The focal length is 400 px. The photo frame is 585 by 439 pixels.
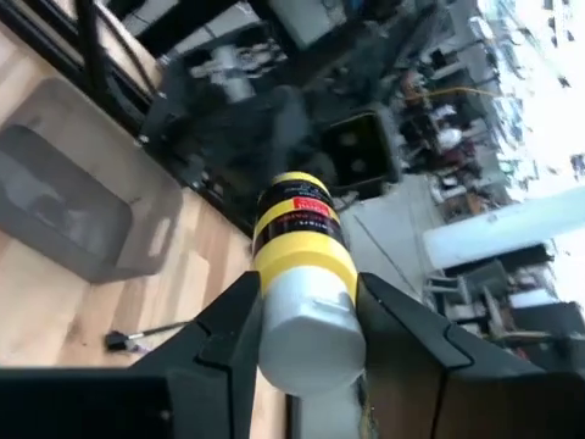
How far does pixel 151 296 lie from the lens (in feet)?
1.631

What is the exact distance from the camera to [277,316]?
0.306ft

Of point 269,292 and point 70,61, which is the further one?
point 70,61

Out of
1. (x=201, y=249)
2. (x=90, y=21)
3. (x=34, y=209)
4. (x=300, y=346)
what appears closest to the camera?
(x=300, y=346)

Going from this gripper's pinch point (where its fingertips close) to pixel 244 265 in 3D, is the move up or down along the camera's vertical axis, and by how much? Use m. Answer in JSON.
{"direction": "down", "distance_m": 0.062}

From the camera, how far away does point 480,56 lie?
17.453 feet

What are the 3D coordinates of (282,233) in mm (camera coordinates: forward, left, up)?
(123, 3, -4)

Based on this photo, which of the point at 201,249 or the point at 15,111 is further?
the point at 201,249

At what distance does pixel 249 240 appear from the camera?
29.26 inches

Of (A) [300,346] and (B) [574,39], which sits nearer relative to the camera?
(A) [300,346]

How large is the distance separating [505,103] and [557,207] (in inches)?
58.64

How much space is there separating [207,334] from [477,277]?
420.2 centimetres

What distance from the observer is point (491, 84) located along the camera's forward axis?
5242 millimetres

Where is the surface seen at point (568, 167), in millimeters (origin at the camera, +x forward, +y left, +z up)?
(4772, -3220, 604)

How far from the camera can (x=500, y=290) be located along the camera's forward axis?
12.208 ft

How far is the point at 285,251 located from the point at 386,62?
1.157 feet

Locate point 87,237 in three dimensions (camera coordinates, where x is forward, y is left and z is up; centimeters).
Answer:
(44.2, 23.7, -2.0)

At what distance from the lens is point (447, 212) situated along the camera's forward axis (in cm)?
540.9

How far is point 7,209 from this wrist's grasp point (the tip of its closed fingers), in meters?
0.343

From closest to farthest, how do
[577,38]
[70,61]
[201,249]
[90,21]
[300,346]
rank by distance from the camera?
1. [300,346]
2. [90,21]
3. [70,61]
4. [201,249]
5. [577,38]

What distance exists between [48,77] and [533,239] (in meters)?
5.252

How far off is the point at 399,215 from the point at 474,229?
0.912 metres

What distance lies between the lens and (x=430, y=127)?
16.258 ft

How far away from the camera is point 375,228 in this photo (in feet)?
14.375

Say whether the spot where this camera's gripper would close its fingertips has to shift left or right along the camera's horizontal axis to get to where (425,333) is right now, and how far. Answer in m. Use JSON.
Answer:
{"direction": "right", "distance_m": 0.019}

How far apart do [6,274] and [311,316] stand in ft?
1.253

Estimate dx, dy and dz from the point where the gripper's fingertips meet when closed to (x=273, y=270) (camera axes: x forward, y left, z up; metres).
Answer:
(0.002, 0.010, 0.005)
